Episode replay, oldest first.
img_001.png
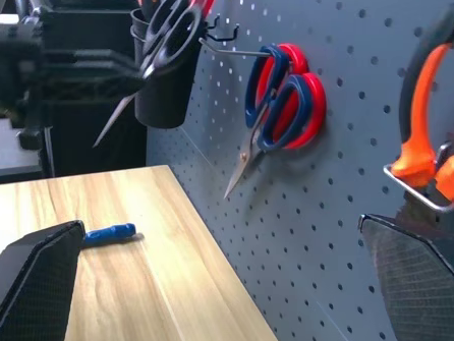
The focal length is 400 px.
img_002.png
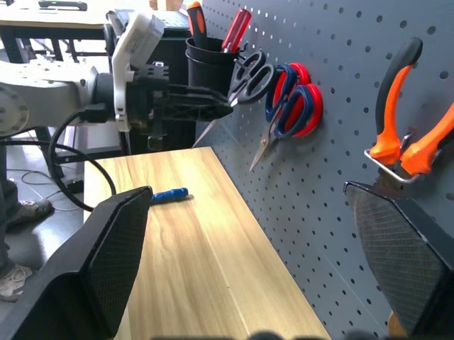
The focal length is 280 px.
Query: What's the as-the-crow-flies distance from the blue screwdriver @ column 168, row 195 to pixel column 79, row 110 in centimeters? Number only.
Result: 27.8
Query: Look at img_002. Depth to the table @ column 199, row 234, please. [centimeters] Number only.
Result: 46.7
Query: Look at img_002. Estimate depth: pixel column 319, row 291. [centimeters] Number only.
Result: 35.8
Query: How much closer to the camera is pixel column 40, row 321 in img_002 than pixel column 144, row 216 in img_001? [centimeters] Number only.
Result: 51.7
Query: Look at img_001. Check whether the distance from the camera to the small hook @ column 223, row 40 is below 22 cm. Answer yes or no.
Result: no
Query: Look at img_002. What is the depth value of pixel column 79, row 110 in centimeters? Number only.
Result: 27.0
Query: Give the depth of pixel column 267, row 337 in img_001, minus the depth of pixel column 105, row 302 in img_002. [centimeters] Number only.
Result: 35.5
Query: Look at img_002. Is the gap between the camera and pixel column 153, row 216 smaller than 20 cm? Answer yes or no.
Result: no
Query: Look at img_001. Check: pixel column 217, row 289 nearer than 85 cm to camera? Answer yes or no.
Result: yes
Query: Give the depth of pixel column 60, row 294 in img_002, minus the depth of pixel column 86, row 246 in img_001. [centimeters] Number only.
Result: -43.9
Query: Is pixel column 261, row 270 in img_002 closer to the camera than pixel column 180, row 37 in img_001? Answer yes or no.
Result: no
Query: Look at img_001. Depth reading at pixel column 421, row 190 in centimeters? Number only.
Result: 22.8
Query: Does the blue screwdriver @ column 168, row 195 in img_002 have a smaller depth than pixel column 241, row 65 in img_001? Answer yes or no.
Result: no
